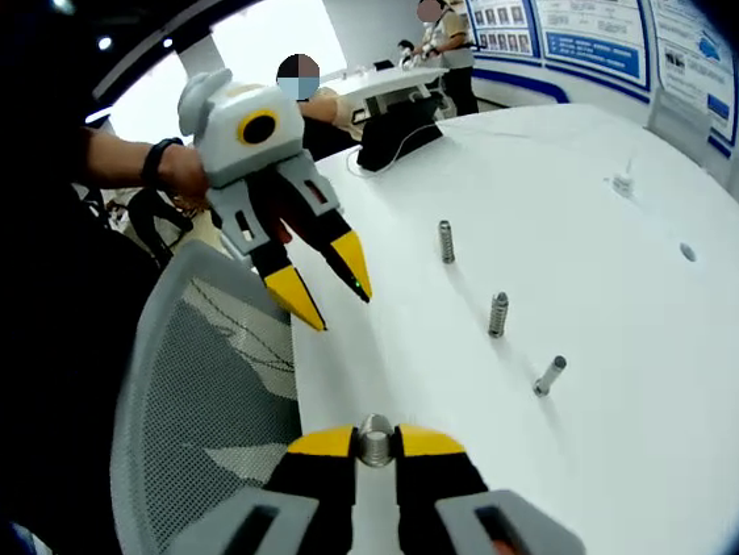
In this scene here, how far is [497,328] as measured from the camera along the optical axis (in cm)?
23.7

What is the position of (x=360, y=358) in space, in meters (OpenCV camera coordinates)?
(-0.009, 0.084, 0.280)

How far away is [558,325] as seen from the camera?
0.762ft

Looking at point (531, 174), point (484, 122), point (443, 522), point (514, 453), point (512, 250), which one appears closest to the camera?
point (443, 522)

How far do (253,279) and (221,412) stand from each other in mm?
176

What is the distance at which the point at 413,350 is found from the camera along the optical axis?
10.57 inches

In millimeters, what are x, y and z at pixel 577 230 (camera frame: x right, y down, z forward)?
(288, -71, 302)

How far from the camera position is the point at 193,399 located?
221mm

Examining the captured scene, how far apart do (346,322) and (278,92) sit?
0.247 m

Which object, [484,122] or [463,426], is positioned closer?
[463,426]

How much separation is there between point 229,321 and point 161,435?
16.8cm

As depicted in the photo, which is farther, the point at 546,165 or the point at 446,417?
the point at 546,165

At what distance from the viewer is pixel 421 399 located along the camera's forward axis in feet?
0.760

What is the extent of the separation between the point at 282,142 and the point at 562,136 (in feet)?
2.228

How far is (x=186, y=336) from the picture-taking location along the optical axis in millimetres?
250

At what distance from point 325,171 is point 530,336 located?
0.587m

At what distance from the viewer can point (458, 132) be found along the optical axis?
615 millimetres

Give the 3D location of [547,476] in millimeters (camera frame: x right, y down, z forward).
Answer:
(145, 159, 146)

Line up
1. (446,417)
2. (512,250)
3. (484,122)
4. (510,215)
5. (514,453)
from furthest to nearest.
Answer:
(484,122)
(510,215)
(512,250)
(446,417)
(514,453)

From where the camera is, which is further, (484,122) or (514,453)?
(484,122)

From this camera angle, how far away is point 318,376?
27.8 cm

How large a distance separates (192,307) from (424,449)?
0.294 m

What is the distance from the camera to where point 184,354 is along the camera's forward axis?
24.0cm
